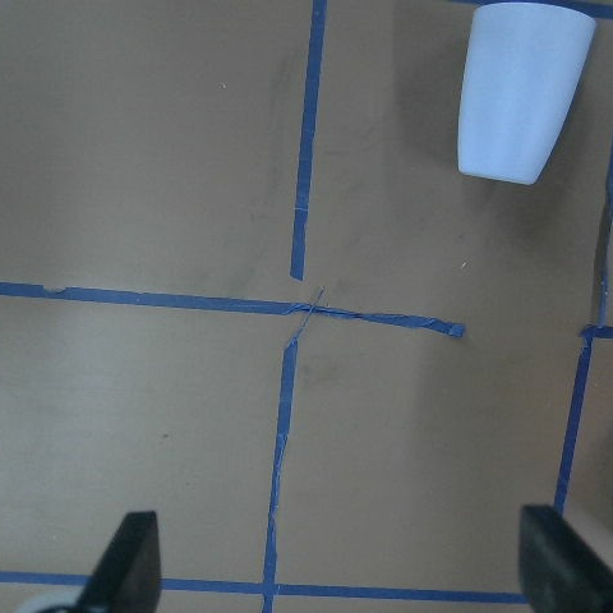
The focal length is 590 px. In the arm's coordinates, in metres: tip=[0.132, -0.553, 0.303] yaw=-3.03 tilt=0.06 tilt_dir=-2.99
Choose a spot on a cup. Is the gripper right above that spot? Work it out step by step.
Cup: pixel (521, 88)
Where the gripper would land: (286, 343)
Gap right in the image ≈ 0.151 m
Gap up in the image ≈ 0.170 m
Image right, in the arm's axes = (cos(yaw), sin(yaw)) = (cos(-3.03), sin(-3.03)) = (-0.994, -0.111)
Image up, in the arm's axes = (-sin(yaw), cos(yaw)) = (0.111, -0.994)
Move = gap right · image right + gap up · image up = 0.151 · (-0.994, -0.111) + 0.170 · (0.111, -0.994) = (-0.131, -0.186) m
Target = tip + move = (0.132, -0.553) + (-0.131, -0.186) = (0.001, -0.739) m
Distance to move = √((-0.131)² + (-0.186)²) = 0.228 m
Lined up (within 0.02 m)? 0.228 ≥ 0.02, so no
